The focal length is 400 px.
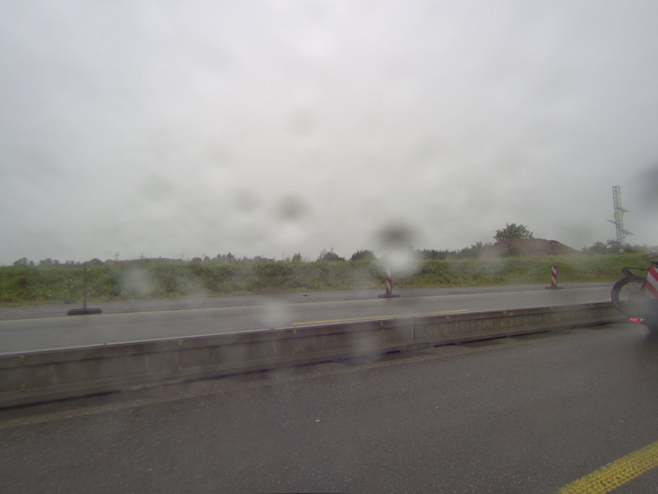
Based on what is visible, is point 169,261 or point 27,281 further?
point 169,261

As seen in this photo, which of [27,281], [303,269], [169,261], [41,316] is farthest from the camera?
[303,269]

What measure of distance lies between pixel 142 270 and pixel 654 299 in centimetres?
1883

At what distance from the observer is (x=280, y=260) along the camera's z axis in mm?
23864

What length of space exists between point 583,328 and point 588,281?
0.79 meters

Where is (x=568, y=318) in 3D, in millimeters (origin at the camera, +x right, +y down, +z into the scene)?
(4177, 1190, 7313)

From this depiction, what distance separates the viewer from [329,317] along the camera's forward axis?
9566mm

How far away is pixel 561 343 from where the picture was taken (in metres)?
7.28

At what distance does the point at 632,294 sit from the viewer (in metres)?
6.94

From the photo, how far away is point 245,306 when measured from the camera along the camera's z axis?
1170cm

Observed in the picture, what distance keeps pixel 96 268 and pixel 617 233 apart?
19.3 metres

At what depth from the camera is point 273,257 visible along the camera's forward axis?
24.4m

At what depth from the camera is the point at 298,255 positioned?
26.2m

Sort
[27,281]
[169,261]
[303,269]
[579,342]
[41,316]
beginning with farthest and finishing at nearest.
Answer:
1. [303,269]
2. [169,261]
3. [27,281]
4. [41,316]
5. [579,342]

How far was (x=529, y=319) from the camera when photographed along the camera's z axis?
321 inches

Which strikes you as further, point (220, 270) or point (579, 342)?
point (220, 270)

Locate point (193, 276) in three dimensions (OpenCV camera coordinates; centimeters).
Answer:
(-680, 142, 1988)

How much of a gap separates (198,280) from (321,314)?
11491mm

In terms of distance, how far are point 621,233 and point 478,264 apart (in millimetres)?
26351

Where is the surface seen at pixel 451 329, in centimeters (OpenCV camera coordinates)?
(209, 137, 708)

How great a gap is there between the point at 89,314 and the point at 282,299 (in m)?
5.68

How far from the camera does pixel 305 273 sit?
2329 centimetres

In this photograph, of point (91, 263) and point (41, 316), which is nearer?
point (41, 316)
